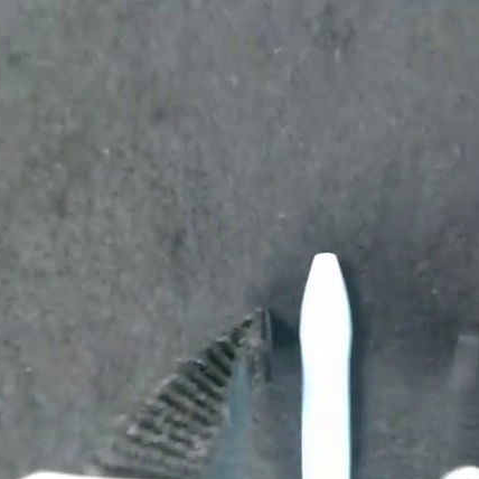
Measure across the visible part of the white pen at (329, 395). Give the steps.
Real size ≈ 1.1 cm
Edge pixels: (301, 395), (349, 395)
Size in pixels = 349 - 301 = 48 px
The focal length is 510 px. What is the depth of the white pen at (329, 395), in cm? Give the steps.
Depth = focal length * real size / size in pixels = 510 * 1.1 / 48 = 11.7 cm
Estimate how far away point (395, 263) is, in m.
0.116
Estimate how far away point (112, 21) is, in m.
0.105
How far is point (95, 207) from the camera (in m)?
0.114
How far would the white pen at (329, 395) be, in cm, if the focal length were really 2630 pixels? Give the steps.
Depth = focal length * real size / size in pixels = 2630 * 1.1 / 48 = 60.3 cm
